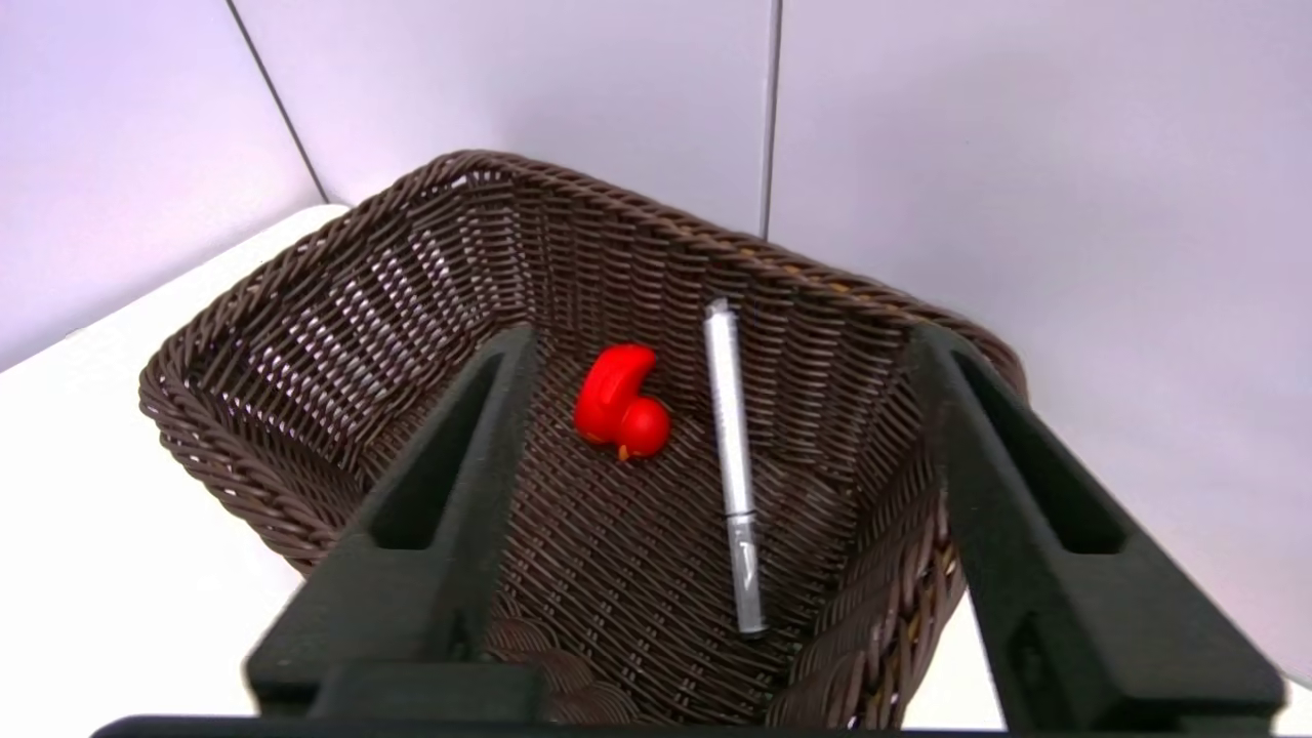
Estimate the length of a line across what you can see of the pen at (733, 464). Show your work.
Physical size ≈ 14.3 cm
Opposite edges: (718, 298), (750, 636)
Size in the image = √((750 − 718)² + (636 − 298)²) = 340 px
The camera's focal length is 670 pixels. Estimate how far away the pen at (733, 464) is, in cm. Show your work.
Distance = focal length × physical size / size in the image = 670 × 14.3 / 340 = 28.2 cm
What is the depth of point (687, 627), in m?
0.271
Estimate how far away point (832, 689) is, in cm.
17.3
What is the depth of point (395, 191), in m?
0.331
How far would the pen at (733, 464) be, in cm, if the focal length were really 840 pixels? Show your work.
Distance = focal length × physical size / size in the image = 840 × 14.3 / 340 = 35.3 cm
